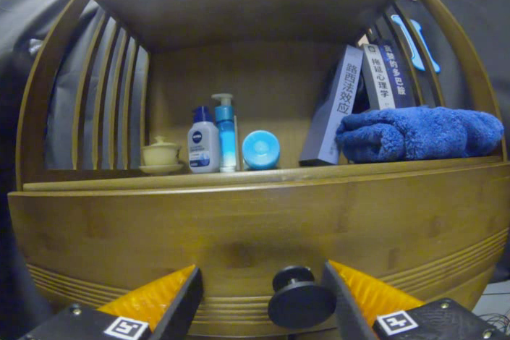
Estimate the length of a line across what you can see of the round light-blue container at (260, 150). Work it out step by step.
Physical size ≈ 3.0 cm
Opposite edges: (242, 150), (280, 150)
Apparent size = 280 - 242 = 38 px
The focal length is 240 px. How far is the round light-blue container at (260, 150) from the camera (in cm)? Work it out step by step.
Depth = focal length · physical size / apparent size = 240 · 3.0 / 38 = 18.9 cm
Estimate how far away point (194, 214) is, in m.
0.136
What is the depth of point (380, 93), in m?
0.339
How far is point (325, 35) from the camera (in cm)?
46.9
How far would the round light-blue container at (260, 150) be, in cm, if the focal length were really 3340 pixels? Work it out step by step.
Depth = focal length · physical size / apparent size = 3340 · 3.0 / 38 = 263.7 cm
